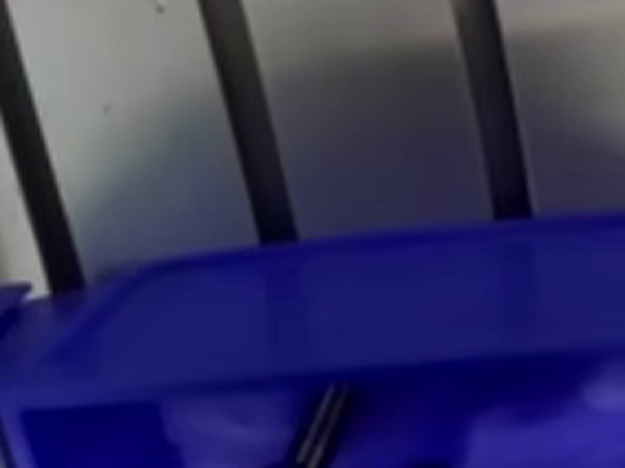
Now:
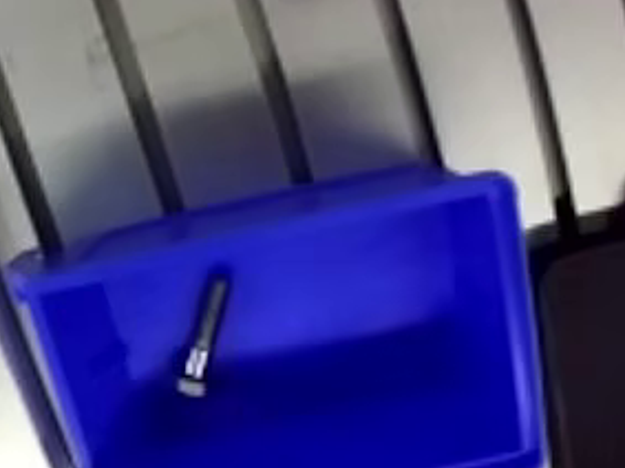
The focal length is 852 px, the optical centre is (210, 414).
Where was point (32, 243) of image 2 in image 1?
[31, 269]
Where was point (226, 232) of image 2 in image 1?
[364, 350]
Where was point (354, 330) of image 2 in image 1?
out of view
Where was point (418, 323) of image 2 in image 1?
out of view
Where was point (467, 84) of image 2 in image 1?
out of view
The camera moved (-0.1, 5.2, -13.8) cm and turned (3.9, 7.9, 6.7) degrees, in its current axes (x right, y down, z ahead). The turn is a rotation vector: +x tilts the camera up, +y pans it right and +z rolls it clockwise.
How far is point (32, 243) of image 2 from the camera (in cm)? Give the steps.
Match in image 1: (31, 269)
Lens distortion: too large to triangulate
Depth by eye: about 32.3 cm
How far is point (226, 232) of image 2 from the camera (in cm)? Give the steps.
Match in image 1: (364, 350)
Lens distortion: small
Without the rotation = (364, 350) rotated by (-3.9, -7.9, -6.7) degrees = (240, 398)
Shift in y = 398 - 232 = 166 px
Pixels from centre = 398 - 414 = -16 px
Depth = (focal length * move down - pixels from centre * move ahead) / shift = (852 * 5.2 - (-16) * (-13.8)) / 166 = (4430.4 - 220.8) / 166 = 4209.6 / 166 = 25.4 cm
